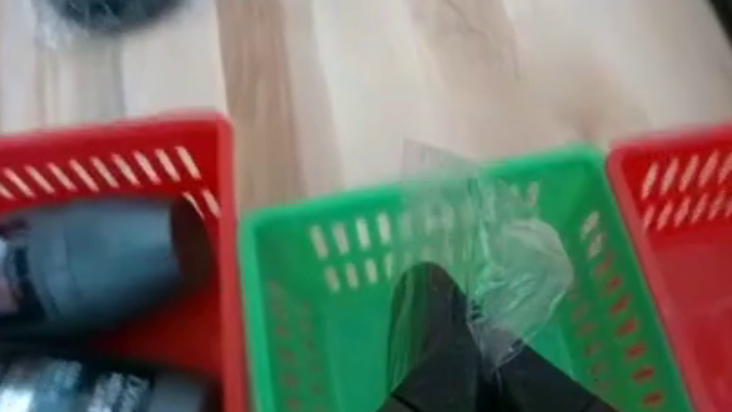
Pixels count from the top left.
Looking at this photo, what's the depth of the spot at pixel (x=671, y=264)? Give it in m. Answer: 0.211 meters
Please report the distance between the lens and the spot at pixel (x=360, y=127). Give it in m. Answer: 0.254 meters
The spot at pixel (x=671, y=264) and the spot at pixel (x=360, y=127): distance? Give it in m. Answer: 0.136 meters
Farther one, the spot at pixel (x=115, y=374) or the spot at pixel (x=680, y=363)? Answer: the spot at pixel (x=115, y=374)
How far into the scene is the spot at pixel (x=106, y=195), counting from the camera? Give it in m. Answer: 0.203 meters
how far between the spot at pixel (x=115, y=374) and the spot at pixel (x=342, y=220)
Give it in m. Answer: 0.087 meters
